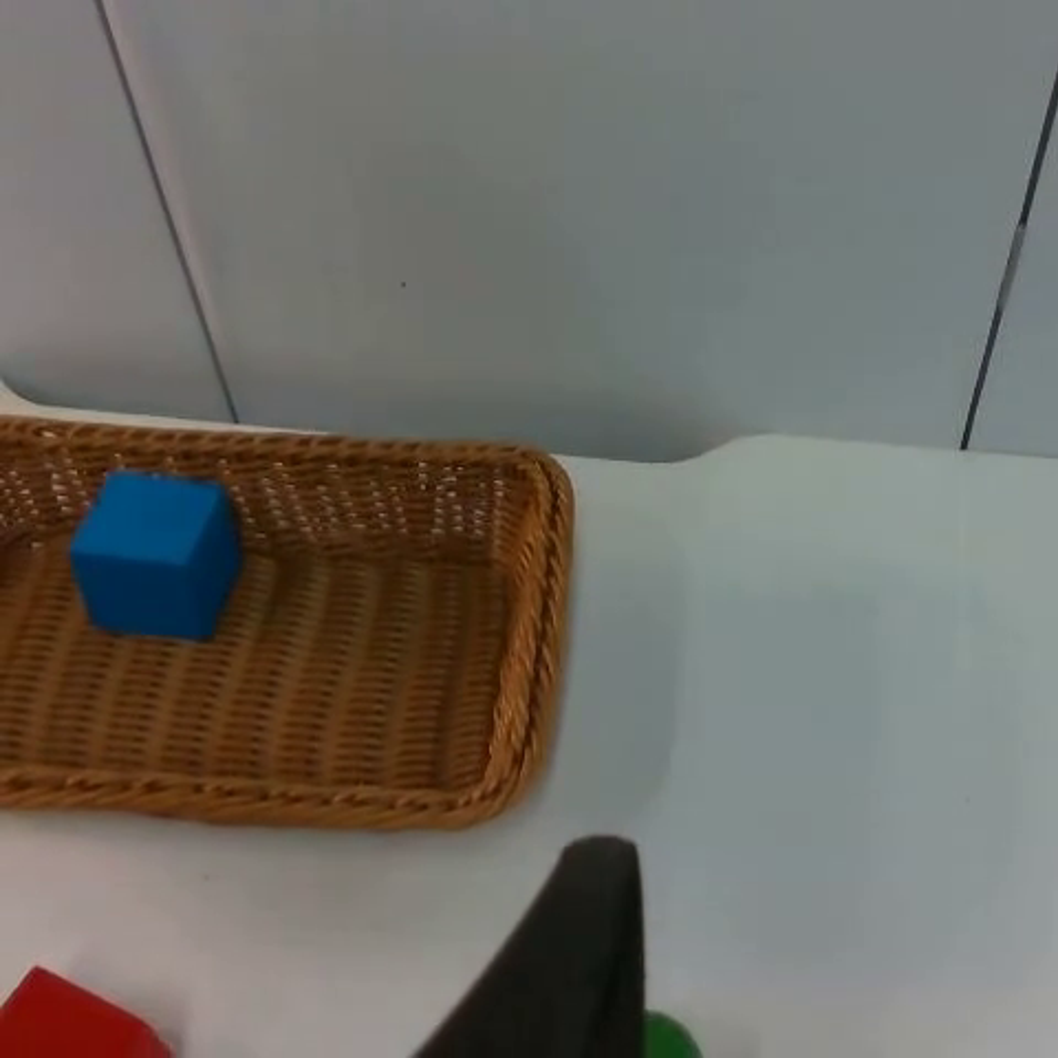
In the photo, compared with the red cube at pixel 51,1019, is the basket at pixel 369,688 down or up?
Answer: up
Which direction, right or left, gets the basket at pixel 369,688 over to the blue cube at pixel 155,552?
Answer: left
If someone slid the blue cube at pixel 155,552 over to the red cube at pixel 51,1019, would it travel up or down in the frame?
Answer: down
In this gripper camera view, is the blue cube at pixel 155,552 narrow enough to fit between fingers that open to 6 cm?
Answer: No.
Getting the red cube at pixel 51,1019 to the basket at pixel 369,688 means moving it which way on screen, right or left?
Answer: right
